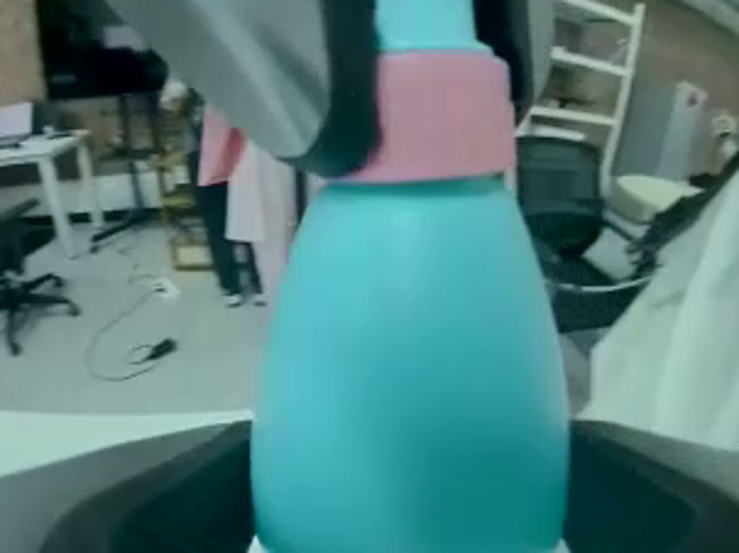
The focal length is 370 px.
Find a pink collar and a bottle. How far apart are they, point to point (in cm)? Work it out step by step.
Pink collar: pixel (419, 121), depth ≈ 4.6 cm
Bottle: pixel (412, 453), depth ≈ 4.8 cm
Offset in the image plane ≈ 4.6 cm
Depth offset = 4.8 − 4.6 = 0.2 cm
Straight-line distance = √(offset in the image plane² + depth offset²) = √(4.6² + 0.2²) = 4.6 cm
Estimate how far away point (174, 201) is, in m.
2.085
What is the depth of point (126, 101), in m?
2.091
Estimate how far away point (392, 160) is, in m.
0.048
